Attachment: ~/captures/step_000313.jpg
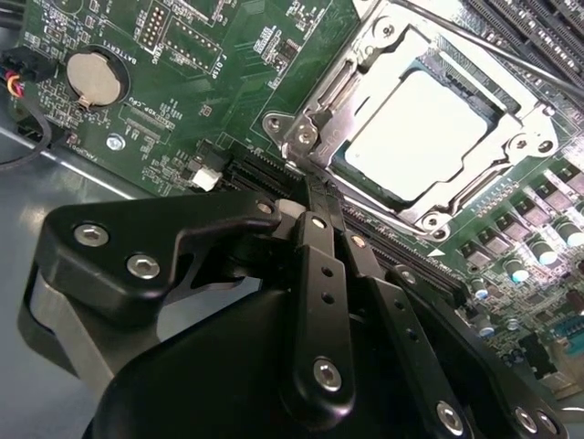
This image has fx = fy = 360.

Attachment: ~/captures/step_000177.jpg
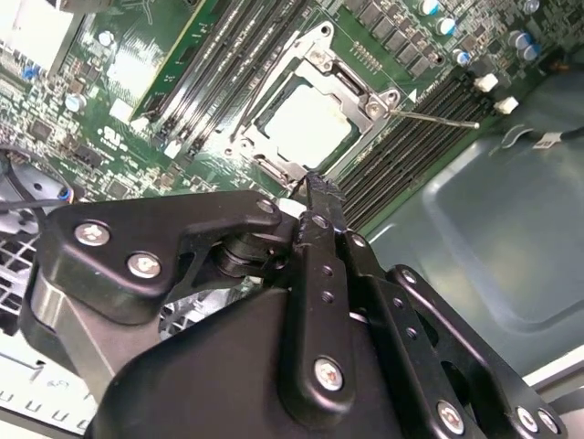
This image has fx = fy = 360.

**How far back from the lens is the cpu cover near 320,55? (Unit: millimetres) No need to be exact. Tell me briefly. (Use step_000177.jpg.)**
Estimated at 204 mm.

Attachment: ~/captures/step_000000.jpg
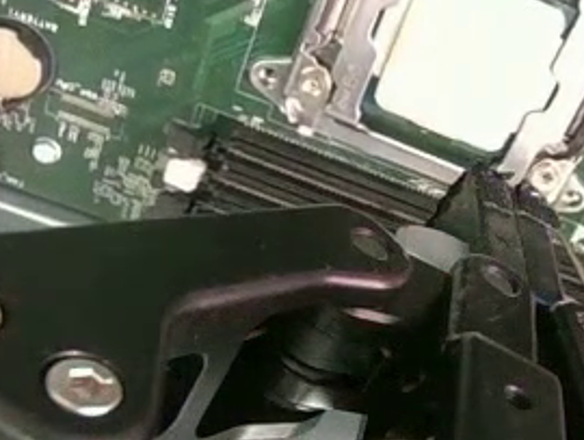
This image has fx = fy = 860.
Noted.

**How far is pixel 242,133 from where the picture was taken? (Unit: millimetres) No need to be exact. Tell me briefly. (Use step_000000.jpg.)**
It's roughly 248 mm from the lens.

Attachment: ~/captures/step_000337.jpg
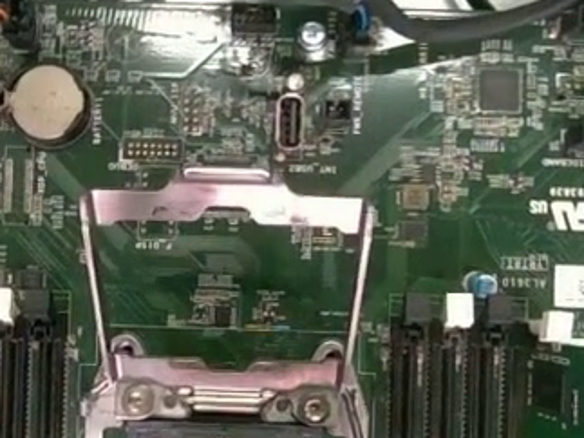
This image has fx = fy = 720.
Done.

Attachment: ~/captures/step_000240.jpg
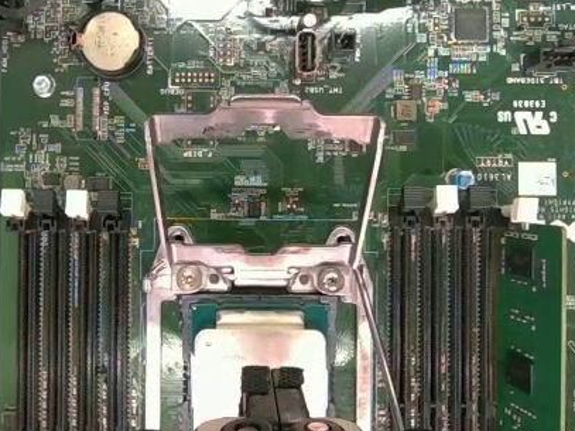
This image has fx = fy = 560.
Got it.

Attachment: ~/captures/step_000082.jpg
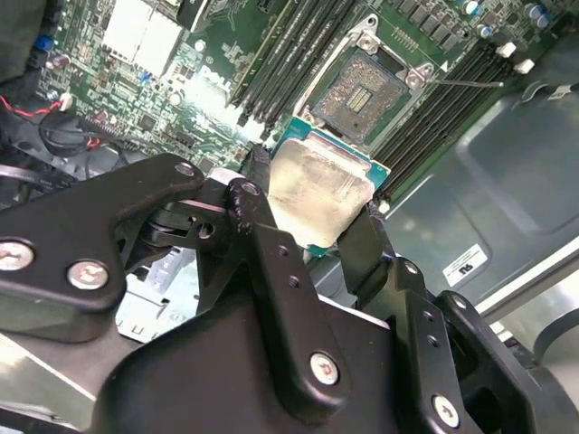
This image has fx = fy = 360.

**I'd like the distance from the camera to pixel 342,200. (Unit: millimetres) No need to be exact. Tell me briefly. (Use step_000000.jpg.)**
It's 254 mm away.

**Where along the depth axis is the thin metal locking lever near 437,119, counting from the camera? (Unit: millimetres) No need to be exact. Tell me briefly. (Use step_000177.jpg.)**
Its depth is about 222 mm.

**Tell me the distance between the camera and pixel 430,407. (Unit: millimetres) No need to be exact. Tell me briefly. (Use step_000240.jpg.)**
Pixel 430,407 sits about 195 mm away.

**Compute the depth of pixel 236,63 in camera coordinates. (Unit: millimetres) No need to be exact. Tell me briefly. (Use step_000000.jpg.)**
That's 241 mm.

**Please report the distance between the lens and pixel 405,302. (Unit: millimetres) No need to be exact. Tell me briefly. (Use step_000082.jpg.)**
96 mm or so.

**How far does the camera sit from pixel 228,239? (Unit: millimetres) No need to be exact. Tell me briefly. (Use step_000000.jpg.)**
It's about 99 mm away.

